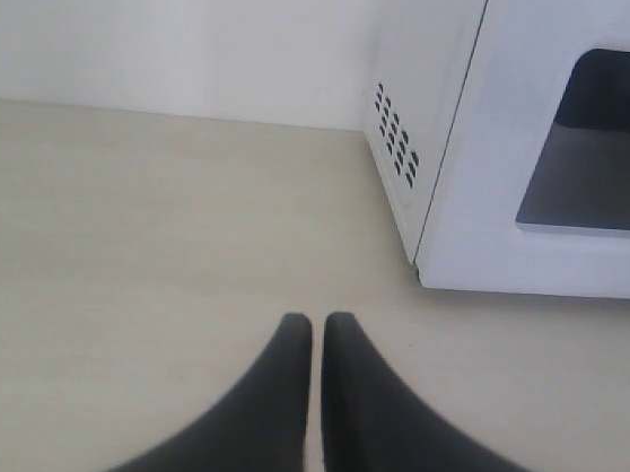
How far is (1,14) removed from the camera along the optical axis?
601 mm

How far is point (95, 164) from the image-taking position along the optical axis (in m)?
0.559

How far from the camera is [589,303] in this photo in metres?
0.449

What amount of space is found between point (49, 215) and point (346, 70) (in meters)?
0.360

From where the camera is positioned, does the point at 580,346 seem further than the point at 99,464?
Yes

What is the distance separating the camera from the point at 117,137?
2.024 feet

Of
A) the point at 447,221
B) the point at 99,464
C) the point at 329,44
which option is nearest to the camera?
the point at 99,464

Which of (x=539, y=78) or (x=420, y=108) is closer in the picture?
(x=539, y=78)

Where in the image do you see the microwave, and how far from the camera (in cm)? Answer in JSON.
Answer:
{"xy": [553, 251], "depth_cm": 41.4}

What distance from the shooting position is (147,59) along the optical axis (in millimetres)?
635

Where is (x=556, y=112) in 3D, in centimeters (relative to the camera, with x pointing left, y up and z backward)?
(-15.2, 7.8, -34.9)

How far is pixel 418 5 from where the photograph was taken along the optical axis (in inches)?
18.61

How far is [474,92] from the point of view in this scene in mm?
343

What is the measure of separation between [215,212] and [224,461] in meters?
0.454

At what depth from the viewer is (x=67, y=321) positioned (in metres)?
0.375

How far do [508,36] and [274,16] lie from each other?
1.167 ft

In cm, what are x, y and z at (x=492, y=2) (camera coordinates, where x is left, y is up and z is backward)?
(-10.4, 13.7, -32.4)
